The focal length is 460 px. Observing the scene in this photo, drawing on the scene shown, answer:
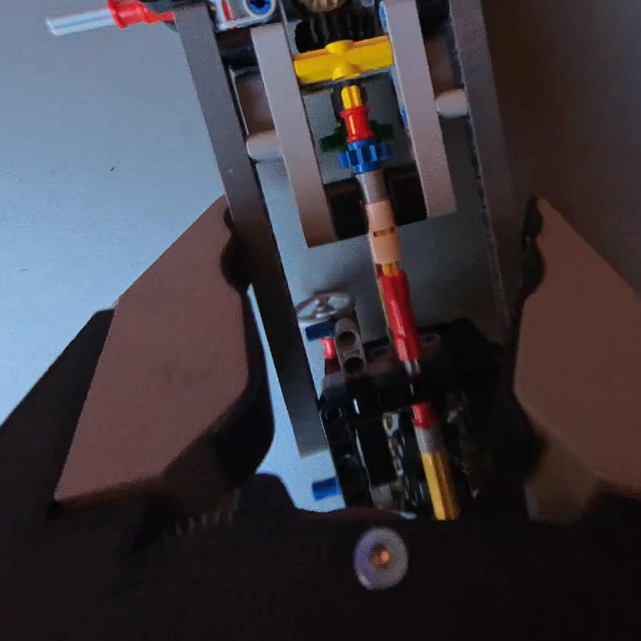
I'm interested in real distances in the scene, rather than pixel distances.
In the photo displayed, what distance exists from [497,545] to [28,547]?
0.179ft

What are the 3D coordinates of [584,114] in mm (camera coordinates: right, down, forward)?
(94, -73, 140)

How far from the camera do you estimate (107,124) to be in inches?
6.00

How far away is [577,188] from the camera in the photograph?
0.500 ft

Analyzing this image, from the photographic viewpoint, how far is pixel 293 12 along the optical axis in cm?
10.6

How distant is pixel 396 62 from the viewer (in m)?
0.101

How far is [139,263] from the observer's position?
6.83 inches

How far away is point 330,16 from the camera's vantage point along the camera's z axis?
10.2 cm

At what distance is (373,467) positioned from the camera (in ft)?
0.451

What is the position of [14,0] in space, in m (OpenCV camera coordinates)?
(-0.091, -0.098, 0.137)

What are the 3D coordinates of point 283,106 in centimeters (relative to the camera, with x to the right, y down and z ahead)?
(-0.8, -5.2, 10.5)

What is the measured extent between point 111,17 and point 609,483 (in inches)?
5.54

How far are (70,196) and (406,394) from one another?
0.129 metres

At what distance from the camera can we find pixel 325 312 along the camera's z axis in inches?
5.71

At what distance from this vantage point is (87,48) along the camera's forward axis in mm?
142

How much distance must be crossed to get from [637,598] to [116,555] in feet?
0.188
